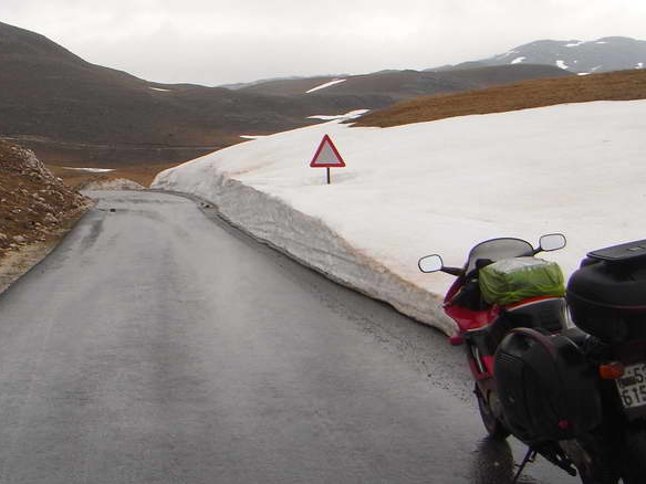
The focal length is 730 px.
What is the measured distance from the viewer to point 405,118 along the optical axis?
49415 millimetres

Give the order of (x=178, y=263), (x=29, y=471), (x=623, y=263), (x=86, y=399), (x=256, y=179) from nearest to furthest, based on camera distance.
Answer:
1. (x=623, y=263)
2. (x=29, y=471)
3. (x=86, y=399)
4. (x=178, y=263)
5. (x=256, y=179)

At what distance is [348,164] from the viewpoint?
109ft

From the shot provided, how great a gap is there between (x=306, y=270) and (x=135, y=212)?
54.1 ft

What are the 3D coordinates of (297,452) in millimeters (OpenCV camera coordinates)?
(-196, 1492, 5335)

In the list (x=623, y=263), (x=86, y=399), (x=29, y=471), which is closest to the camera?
(x=623, y=263)

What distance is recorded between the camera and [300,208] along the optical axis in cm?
1971

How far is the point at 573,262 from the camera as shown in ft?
33.6

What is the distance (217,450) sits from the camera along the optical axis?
5350 millimetres

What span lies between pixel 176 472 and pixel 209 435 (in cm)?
69

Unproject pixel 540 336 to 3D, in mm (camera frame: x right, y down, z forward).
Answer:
(1186, 512, 4200)

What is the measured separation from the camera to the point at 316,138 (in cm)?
4920

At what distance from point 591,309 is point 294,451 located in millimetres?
2405

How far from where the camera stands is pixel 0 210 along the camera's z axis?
21551 millimetres

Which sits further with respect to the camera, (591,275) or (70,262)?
(70,262)

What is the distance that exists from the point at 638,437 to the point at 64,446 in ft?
12.4

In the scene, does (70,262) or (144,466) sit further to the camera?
(70,262)

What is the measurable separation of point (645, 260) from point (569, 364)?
67cm

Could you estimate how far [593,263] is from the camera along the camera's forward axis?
4.12m

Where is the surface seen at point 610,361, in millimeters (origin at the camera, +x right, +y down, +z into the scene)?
(1491, 618, 4037)

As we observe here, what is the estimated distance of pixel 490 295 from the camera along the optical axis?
5.06 metres

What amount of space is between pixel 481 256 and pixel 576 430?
1837 mm
